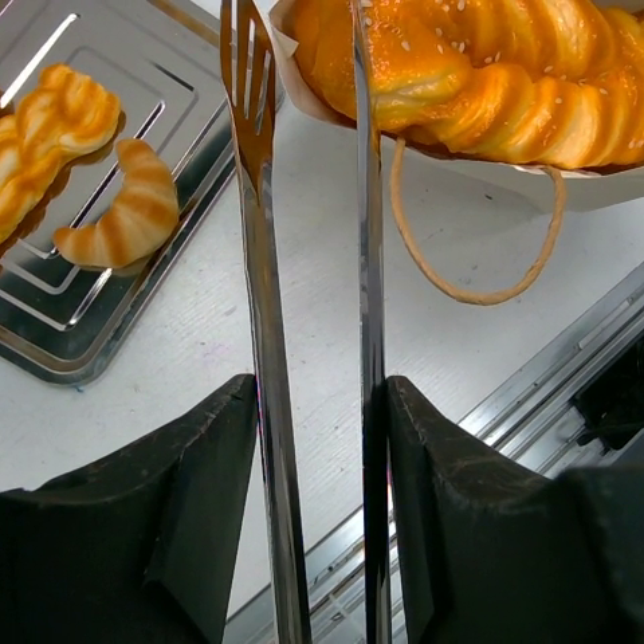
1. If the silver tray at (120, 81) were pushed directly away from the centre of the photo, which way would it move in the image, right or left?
Left.
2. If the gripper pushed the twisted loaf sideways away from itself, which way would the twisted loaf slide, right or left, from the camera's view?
Left.
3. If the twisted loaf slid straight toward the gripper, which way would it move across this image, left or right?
Right.
